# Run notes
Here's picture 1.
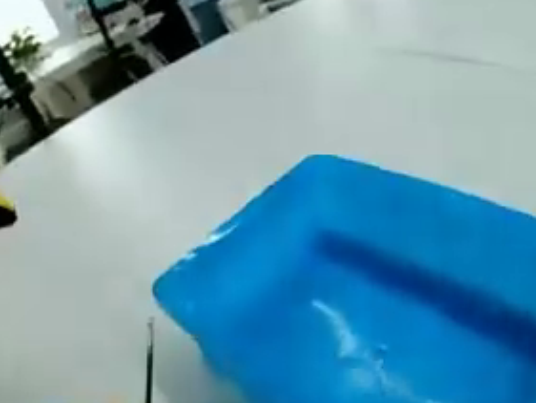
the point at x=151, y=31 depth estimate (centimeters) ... 216.6
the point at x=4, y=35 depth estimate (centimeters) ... 307.5
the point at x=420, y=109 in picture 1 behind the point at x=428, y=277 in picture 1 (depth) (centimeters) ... 15.4
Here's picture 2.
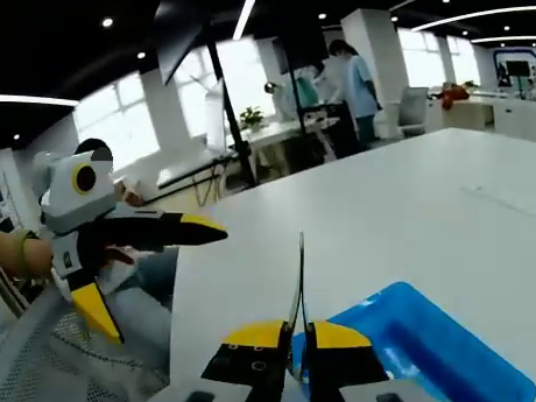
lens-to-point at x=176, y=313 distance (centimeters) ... 30.6
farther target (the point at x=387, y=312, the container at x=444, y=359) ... point at x=387, y=312
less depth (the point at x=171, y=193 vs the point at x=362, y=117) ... point at x=362, y=117
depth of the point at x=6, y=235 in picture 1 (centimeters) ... 37.0
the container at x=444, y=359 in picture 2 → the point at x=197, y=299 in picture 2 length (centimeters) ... 31.2
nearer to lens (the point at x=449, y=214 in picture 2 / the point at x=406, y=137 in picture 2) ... point at x=449, y=214 in picture 2
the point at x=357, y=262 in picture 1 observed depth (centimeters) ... 22.1
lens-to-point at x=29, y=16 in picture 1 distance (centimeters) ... 318.7
